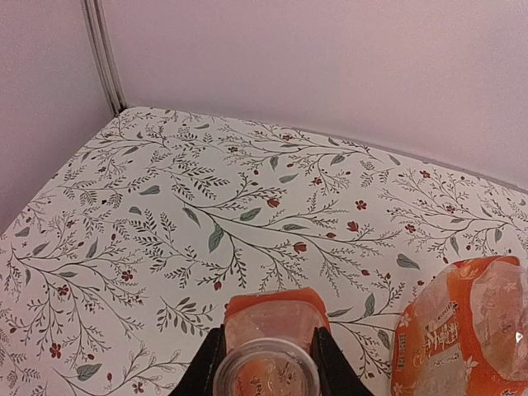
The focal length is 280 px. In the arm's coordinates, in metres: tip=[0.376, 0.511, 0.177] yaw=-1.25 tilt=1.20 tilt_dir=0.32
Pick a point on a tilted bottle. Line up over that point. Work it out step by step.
Tilted bottle: at (272, 318)
Where the gripper would land: (269, 383)
Error right in the picture ≈ 0.002 m
Error up in the picture ≈ 0.015 m
Picture right, in the arm's axes = (cos(yaw), sin(yaw)) = (cos(-1.25), sin(-1.25)) = (0.315, -0.949)
Picture up, in the arm's axes = (-sin(yaw), cos(yaw)) = (0.949, 0.315)
Move = error right * picture right + error up * picture up = 0.002 * (0.315, -0.949) + 0.015 * (0.949, 0.315) = (0.015, 0.003) m
New position = tip + move = (0.376, 0.511) + (0.015, 0.003) = (0.391, 0.514) m
Length of the move = sqrt(0.015^2 + 0.003^2) = 0.015 m
Lined up before the move (within 0.02 m)? 0.015 < 0.02, so yes
